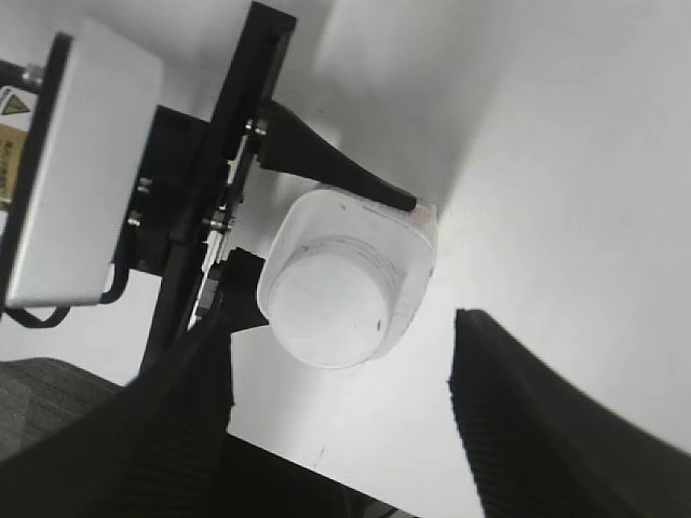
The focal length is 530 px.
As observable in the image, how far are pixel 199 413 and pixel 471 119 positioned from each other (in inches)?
8.09

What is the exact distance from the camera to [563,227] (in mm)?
265

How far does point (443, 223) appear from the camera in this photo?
0.903 ft

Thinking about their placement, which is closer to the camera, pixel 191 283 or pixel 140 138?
pixel 140 138

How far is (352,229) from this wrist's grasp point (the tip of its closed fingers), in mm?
62

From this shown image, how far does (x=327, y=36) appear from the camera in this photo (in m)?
0.261

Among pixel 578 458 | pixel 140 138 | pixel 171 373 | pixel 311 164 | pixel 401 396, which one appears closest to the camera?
pixel 578 458

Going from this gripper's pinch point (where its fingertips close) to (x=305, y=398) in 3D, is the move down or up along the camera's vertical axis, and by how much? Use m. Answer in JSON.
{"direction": "down", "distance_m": 0.070}

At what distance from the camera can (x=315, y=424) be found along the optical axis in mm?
321

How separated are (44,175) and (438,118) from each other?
0.609 ft

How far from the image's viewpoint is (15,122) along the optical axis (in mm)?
186

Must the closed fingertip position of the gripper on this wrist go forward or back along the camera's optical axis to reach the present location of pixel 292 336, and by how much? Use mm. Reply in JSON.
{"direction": "forward", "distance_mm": 40}

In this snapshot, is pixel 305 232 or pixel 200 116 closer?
pixel 305 232

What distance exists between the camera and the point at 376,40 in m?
0.258

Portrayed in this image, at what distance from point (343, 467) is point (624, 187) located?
224 mm

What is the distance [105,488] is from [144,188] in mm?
133

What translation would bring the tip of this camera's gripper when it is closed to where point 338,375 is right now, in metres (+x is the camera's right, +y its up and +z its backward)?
(-0.004, -0.054, -0.188)

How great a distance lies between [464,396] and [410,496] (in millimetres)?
246

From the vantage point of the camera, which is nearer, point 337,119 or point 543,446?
point 543,446

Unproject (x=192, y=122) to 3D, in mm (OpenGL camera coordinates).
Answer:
(-57, 43, -194)

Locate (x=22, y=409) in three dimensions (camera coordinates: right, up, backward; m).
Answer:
(-0.726, -0.380, -1.189)

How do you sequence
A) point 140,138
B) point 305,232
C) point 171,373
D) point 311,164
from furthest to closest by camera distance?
point 311,164 → point 305,232 → point 140,138 → point 171,373

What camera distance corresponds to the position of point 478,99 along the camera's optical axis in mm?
256

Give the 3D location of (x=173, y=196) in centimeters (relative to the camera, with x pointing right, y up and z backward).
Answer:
(-5.9, 1.4, -17.9)

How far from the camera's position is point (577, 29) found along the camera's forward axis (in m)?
0.241

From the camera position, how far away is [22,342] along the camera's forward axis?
346mm

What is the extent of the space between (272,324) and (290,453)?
19.8cm
